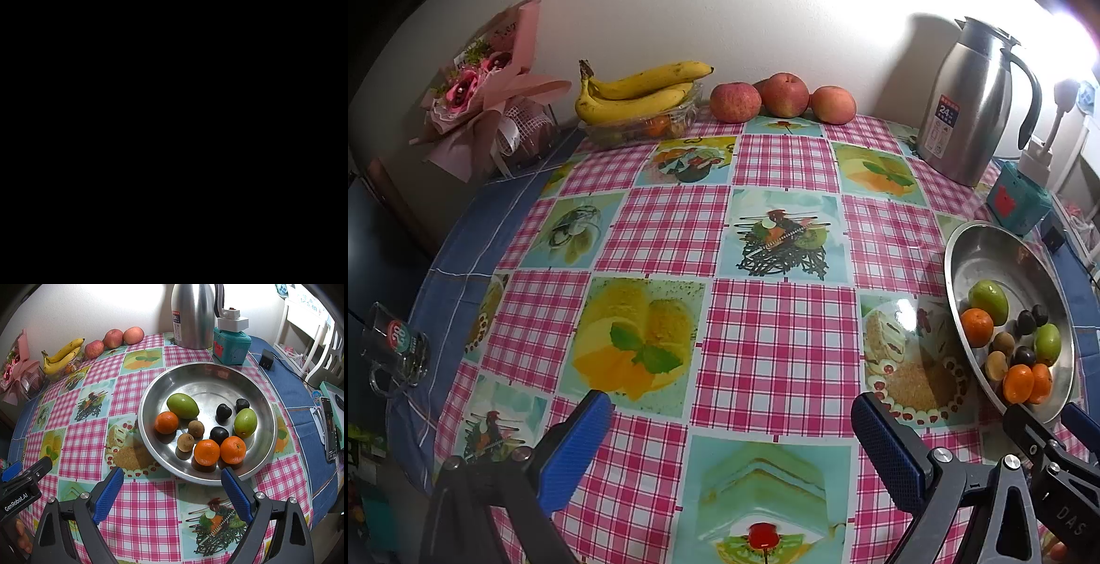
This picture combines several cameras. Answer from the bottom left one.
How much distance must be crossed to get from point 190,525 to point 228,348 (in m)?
0.350

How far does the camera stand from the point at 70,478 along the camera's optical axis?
0.191 metres

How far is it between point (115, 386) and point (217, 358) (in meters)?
0.275

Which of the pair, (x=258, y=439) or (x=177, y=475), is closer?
(x=177, y=475)

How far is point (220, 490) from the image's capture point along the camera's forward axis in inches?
6.55

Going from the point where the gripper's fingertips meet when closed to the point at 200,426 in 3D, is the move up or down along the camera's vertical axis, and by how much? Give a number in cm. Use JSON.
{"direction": "up", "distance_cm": 4.5}

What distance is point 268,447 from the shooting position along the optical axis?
0.161 m

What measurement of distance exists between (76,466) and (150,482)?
157mm

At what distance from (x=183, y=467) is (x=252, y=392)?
0.196 meters

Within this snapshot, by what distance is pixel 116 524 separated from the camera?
0.150 metres

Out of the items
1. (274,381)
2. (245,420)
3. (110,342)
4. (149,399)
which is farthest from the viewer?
(110,342)

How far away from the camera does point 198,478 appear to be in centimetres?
15.1

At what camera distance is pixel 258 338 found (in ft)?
1.267

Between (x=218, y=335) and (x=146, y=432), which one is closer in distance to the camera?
(x=146, y=432)

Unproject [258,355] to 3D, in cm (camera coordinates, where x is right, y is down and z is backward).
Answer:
(29.1, -25.9, -31.6)

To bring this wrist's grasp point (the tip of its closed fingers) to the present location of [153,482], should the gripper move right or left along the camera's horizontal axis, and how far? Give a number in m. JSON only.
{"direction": "left", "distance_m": 0.028}

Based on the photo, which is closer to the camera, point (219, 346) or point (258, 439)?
point (258, 439)

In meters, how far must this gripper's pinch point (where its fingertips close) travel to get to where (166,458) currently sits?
0.051

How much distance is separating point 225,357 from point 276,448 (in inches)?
9.27

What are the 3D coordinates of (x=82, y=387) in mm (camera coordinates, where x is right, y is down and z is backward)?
(-259, -131, -305)

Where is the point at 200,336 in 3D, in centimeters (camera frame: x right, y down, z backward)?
(8.3, -26.8, -29.6)

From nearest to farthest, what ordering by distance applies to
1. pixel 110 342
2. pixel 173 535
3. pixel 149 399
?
1. pixel 173 535
2. pixel 149 399
3. pixel 110 342

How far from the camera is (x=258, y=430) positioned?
19.8 centimetres

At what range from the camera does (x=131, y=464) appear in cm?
19.9

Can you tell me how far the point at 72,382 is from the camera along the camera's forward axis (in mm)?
323

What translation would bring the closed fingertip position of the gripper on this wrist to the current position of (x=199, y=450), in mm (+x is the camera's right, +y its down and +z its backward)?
(36, -12, -45)

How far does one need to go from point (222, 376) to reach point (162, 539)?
31.1 cm
